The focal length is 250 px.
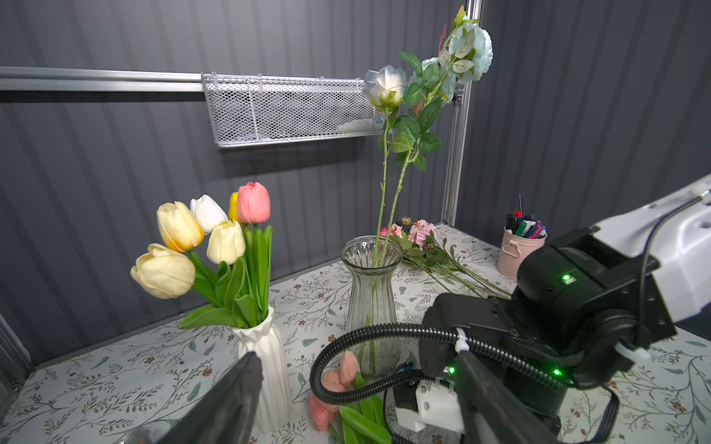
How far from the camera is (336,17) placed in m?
0.568

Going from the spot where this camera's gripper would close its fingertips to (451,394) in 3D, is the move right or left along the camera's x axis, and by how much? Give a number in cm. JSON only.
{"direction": "right", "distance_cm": 8.3}

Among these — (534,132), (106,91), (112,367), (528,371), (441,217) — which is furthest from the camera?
(441,217)

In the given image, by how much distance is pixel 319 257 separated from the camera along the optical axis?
0.761m

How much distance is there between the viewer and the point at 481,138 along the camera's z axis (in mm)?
838

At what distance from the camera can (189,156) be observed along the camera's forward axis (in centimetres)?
50.7

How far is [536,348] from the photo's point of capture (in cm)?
17.9

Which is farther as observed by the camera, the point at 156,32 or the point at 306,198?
the point at 306,198

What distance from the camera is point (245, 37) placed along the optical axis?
1.604ft

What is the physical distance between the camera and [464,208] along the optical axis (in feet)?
3.121

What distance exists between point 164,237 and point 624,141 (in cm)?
86.7

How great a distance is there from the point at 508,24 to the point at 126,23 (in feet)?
2.900

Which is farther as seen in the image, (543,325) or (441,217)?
(441,217)

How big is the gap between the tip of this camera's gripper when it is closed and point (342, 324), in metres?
0.474

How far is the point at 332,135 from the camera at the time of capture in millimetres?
555

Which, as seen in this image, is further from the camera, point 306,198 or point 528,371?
point 306,198

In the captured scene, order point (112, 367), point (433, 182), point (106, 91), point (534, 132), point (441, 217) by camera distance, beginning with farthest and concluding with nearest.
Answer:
point (441, 217)
point (433, 182)
point (534, 132)
point (112, 367)
point (106, 91)

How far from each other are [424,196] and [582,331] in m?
0.772

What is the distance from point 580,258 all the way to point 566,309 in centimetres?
4.3

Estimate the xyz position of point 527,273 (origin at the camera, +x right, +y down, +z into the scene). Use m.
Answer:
(0.143, 0.040, 0.207)

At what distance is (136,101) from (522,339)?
0.641m

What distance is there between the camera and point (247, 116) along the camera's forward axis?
18.14 inches

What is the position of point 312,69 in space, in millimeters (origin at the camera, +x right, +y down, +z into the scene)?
(-100, -331, 577)

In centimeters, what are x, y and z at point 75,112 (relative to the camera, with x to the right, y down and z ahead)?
(-46.1, -16.9, 40.9)

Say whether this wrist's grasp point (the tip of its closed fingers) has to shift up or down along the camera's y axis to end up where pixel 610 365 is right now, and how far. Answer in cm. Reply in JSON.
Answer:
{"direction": "down", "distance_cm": 3.7}

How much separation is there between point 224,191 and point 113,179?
0.184 meters

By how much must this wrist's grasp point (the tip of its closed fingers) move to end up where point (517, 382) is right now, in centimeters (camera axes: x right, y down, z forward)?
(13.0, 7.0, 10.4)
